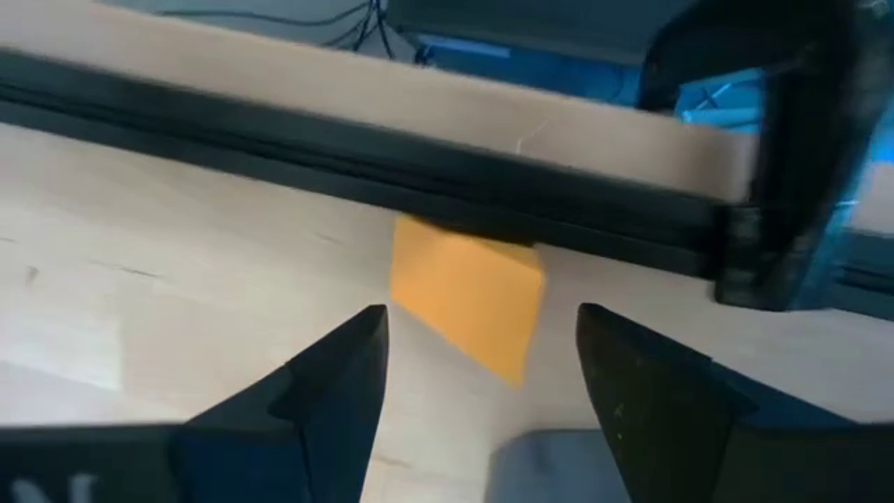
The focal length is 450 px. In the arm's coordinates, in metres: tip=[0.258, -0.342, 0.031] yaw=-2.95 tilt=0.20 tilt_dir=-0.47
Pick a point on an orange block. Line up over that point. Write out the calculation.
Orange block: at (467, 278)
Going straight down, the gripper lands at: (490, 319)
Gap right in the image ≈ -0.007 m
Gap up in the image ≈ 0.008 m
Image right, in the arm's axes = (cos(yaw), sin(yaw)) = (cos(-2.95), sin(-2.95)) = (-0.982, -0.190)
Image up, in the arm's axes = (-sin(yaw), cos(yaw)) = (0.190, -0.982)
Move = gap right * image right + gap up * image up = -0.007 * (-0.982, -0.190) + 0.008 * (0.190, -0.982) = (0.008, -0.007) m
New position = tip + move = (0.258, -0.342) + (0.008, -0.007) = (0.266, -0.349) m
Distance to move = sqrt(0.008^2 + (-0.007)^2) = 0.011 m
Already lined up (within 0.02 m)? 0.011 < 0.02, so yes
